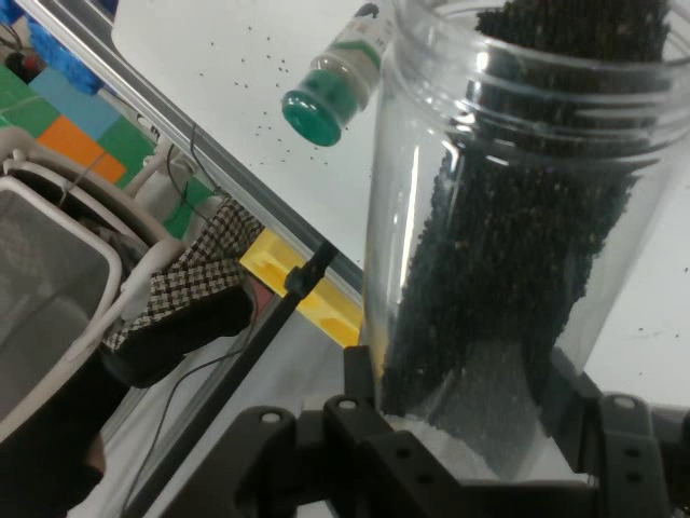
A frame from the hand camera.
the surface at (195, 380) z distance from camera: 2.480 m
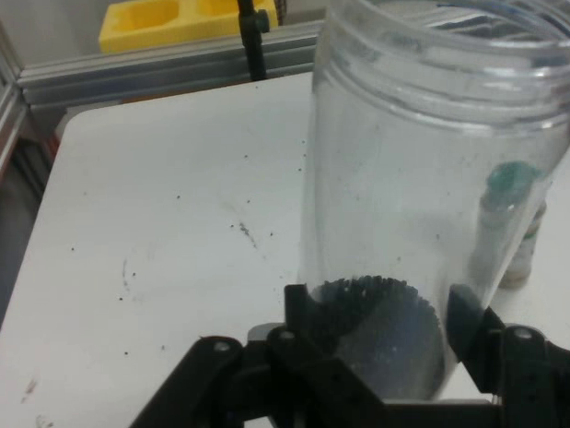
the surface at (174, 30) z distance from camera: 0.931 m
